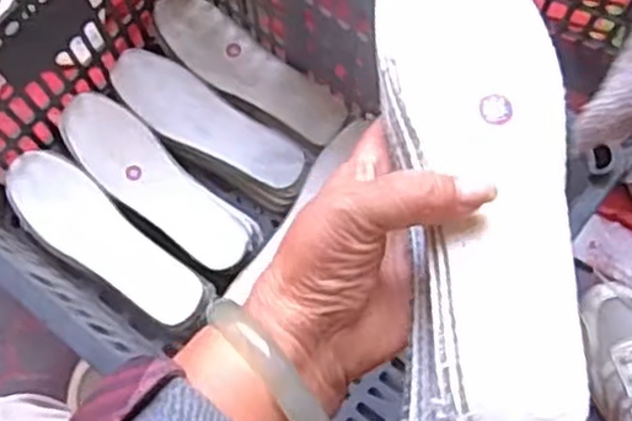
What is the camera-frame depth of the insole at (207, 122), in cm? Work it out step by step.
Edge pixels: (115, 63), (297, 186)
Real size across the line of sight: about 22.4 cm
Apparent size = sqrt((297 - 115)^2 + (186 - 63)^2) = 220 px
Focal length: about 820 px
Distance from the camera = focal length * real size / apparent size = 820 * 22.4 / 220 = 83.5 cm
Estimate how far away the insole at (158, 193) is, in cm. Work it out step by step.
Edge pixels: (65, 105), (244, 263)
Real size across the line of sight: about 23.5 cm
Apparent size = sqrt((244 - 65)^2 + (263 - 105)^2) = 239 px
Distance from the camera = focal length * real size / apparent size = 820 * 23.5 / 239 = 80.6 cm
